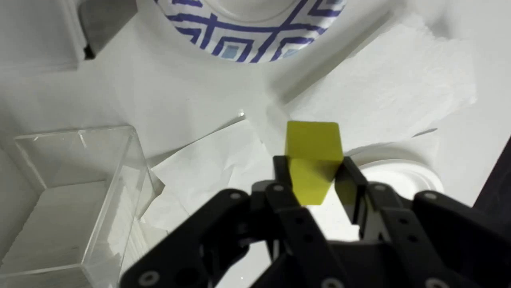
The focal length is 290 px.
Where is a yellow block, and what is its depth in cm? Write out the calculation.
Pixel: (314, 155)
Endpoints: (288, 163), (341, 163)
Apparent span = 341 - 288 = 53 px
Actual span ≈ 2.8 cm
Depth = focal length * actual span / apparent span = 290 * 2.8 / 53 = 15.3 cm
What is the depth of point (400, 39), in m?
0.274
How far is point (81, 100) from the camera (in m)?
0.276
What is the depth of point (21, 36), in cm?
12.6
